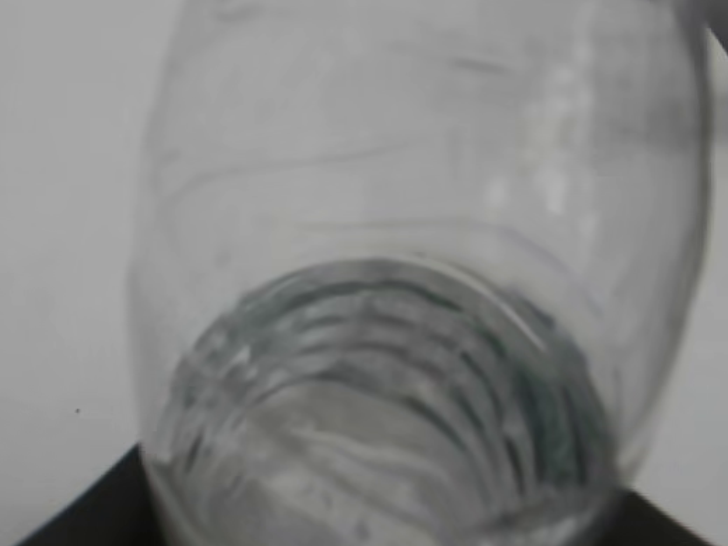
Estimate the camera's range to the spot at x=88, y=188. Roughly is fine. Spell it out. Thirty-one centimetres.
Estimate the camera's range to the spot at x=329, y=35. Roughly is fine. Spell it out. Thirty-nine centimetres.
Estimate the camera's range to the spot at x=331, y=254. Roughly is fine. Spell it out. Twenty-six centimetres.
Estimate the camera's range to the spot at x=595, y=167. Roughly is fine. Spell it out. Thirty-two centimetres.
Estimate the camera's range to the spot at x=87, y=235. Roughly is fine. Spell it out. Twenty-nine centimetres.
